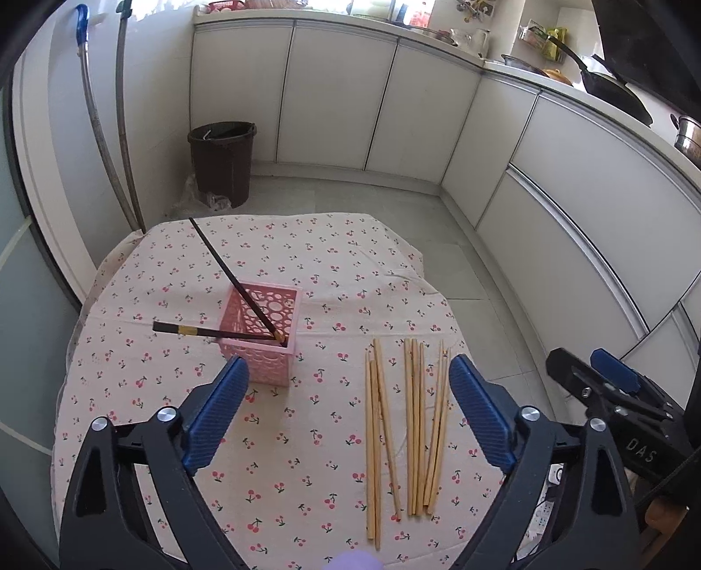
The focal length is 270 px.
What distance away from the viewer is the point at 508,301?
859 millimetres

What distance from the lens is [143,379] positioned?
25.0cm

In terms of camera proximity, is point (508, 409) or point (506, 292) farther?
point (506, 292)

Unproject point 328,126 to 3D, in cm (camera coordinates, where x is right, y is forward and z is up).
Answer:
(-9.0, 98.3, 66.0)

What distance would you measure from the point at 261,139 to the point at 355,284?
915 mm

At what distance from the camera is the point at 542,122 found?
57.9 cm

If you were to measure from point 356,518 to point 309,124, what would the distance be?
46.97 inches

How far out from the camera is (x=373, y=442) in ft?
0.875

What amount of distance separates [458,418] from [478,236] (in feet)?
2.872

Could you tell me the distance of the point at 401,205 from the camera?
46.52 inches

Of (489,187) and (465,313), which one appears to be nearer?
(465,313)

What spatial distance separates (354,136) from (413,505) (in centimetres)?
119.9

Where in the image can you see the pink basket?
(263, 337)

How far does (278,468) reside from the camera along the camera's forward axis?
9.08 inches

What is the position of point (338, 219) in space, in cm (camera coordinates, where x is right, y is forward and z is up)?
(-2.4, 53.4, 13.5)

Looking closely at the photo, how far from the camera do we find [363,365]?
338 mm

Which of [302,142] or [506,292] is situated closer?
[506,292]

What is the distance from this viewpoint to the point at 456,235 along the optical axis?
1.119m
